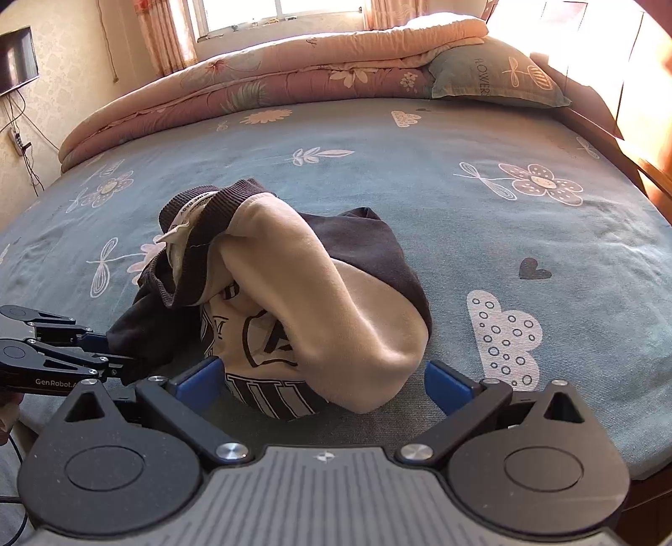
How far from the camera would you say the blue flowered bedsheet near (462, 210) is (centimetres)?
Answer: The blue flowered bedsheet near (462, 210) sits about 35.7 cm away.
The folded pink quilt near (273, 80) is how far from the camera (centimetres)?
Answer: Roughly 80.9 cm from the viewpoint.
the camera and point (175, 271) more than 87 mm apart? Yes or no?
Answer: Yes
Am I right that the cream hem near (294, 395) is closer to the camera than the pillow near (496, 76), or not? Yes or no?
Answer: Yes
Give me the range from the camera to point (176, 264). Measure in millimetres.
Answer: Roughly 192 mm.
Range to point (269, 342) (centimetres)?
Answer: About 19.1 cm from the camera.
